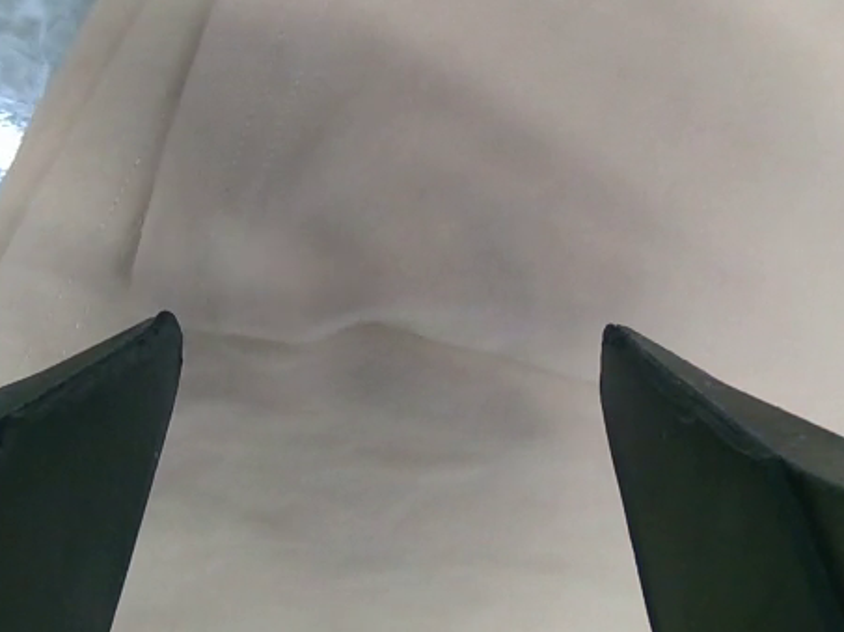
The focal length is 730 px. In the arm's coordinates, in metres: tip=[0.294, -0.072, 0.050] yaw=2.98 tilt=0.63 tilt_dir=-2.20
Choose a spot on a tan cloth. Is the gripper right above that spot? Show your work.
Tan cloth: pixel (550, 69)
Where the gripper would land: (342, 266)
Gap right in the picture ≈ 0.055 m
Gap up in the picture ≈ 0.048 m
Picture right, in the arm's axes = (cos(yaw), sin(yaw)) = (cos(2.98), sin(2.98)) = (-0.987, 0.161)
Picture up, in the arm's axes = (-sin(yaw), cos(yaw)) = (-0.161, -0.987)
Move = gap right × picture right + gap up × picture up = 0.055 × (-0.987, 0.161) + 0.048 × (-0.161, -0.987) = (-0.062, -0.039) m
New position = tip + move = (0.294, -0.072) + (-0.062, -0.039) = (0.232, -0.111) m
Length of the move = √((-0.062)² + (-0.039)²) = 0.073 m
Lined up (within 0.02 m)? 0.073 ≥ 0.02, so no
